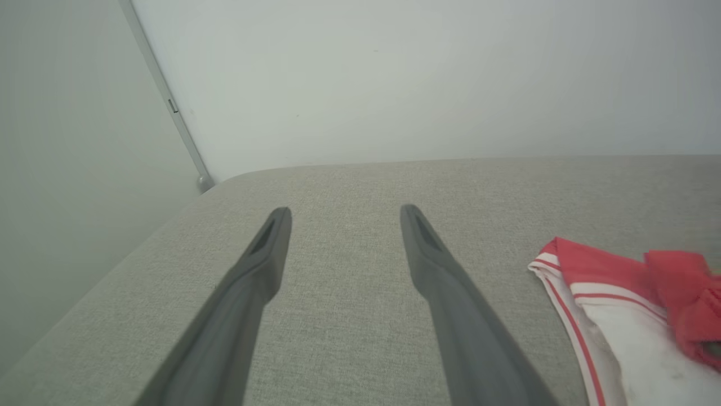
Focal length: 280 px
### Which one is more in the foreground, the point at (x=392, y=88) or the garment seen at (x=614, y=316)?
garment seen at (x=614, y=316)

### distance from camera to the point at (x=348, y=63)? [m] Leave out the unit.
0.600

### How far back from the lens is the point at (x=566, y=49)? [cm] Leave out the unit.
49.9

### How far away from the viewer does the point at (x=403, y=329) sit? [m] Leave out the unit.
0.206

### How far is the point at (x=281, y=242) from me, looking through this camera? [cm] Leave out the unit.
9.1

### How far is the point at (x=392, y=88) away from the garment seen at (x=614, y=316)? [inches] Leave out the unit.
21.4

